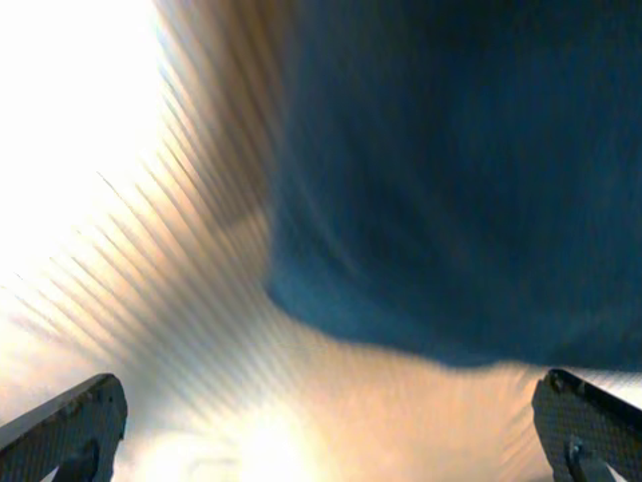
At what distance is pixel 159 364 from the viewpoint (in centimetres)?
18.7

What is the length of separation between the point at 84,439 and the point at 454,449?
1.201 ft

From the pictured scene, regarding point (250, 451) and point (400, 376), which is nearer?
point (400, 376)

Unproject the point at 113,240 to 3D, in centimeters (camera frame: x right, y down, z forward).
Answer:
(-6.1, 0.0, 12.8)

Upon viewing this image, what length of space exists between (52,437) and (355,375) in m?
0.170

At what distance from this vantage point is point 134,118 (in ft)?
0.330

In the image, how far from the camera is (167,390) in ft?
0.674

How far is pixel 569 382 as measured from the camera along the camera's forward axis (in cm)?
8.5

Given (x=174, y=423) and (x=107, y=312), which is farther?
(x=174, y=423)

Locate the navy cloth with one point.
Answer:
(515, 174)

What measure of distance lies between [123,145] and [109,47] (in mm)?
24

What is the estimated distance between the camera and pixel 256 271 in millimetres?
149

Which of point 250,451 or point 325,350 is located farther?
point 250,451

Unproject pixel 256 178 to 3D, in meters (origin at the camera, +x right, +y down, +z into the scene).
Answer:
(-0.018, -0.017, 0.119)

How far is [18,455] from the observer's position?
0.210ft

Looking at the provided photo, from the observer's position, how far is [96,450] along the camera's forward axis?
0.085 metres

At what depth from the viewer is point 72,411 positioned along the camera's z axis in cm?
7.7
